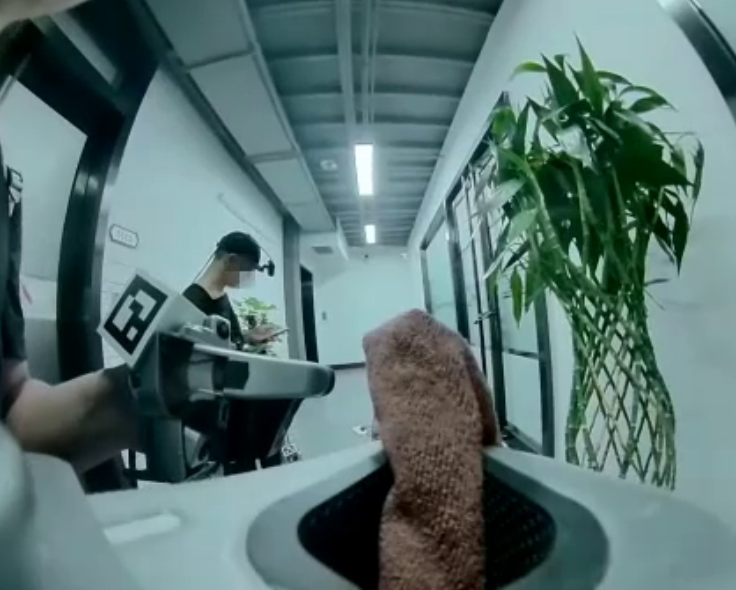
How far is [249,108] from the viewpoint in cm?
204.5

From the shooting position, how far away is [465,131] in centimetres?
222.1

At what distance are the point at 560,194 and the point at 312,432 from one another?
10.483ft

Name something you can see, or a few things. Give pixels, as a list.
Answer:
- cloth (428, 421)

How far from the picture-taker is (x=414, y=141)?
3.048 meters

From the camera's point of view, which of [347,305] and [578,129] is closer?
[578,129]

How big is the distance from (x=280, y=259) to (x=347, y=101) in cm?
298.7

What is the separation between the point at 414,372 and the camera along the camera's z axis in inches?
3.35

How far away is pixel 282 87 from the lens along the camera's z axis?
2.217 metres

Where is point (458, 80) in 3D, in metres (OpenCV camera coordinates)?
(0.747, -2.081, 2.044)

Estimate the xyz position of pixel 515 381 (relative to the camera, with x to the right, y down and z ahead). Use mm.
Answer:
(1150, 699, 1822)

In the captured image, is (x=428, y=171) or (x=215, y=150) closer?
(x=215, y=150)

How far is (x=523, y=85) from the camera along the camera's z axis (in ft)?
3.858

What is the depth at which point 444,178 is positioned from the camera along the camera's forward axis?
3.062 metres

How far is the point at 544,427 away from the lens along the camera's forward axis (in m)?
1.244

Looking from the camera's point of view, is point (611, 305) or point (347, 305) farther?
point (347, 305)

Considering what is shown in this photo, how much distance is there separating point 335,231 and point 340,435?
361.9 centimetres

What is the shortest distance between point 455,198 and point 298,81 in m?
2.022
